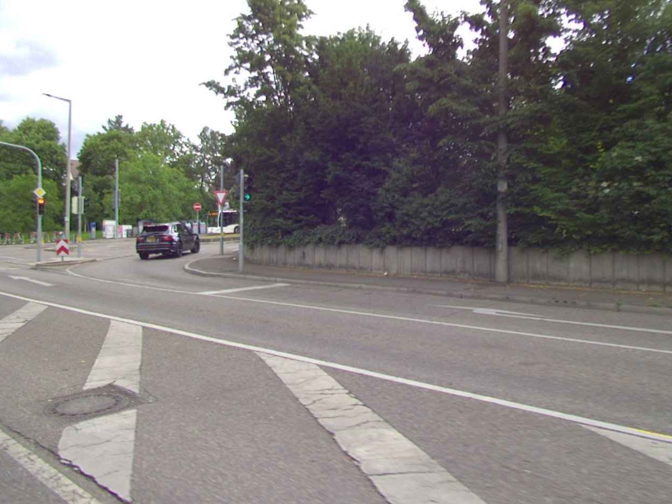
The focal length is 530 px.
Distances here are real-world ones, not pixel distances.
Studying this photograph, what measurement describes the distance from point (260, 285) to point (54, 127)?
72851mm

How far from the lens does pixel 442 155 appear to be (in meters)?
14.5

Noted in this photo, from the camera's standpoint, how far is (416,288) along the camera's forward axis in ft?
40.1

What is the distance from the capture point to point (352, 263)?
1704 centimetres

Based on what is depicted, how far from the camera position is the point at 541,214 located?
48.5 feet

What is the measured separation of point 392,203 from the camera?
1557 cm

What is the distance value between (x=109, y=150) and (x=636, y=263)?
78.3 metres

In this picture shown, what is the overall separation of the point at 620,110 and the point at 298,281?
8890mm

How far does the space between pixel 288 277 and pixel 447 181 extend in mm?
5239

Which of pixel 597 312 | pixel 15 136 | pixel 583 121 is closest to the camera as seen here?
pixel 597 312

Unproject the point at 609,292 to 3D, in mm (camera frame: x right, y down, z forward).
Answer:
(5658, 811, 11086)

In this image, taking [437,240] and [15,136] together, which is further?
[15,136]

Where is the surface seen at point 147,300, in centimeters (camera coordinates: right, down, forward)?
(-403, 99, 1146)

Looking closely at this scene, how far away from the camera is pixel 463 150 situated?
16.5 metres

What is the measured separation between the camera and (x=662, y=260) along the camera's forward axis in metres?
11.3

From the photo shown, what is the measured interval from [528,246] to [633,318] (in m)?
4.87

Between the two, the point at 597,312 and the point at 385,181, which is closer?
the point at 597,312

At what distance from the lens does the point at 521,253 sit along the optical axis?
1334cm

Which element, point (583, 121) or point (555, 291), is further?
point (583, 121)

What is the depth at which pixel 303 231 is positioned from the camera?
735 inches

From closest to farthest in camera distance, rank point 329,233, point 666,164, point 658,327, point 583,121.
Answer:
point 658,327
point 666,164
point 583,121
point 329,233

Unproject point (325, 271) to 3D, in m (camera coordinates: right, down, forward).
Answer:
(-0.34, 0.60, 17.29)

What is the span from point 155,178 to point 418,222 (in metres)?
57.8
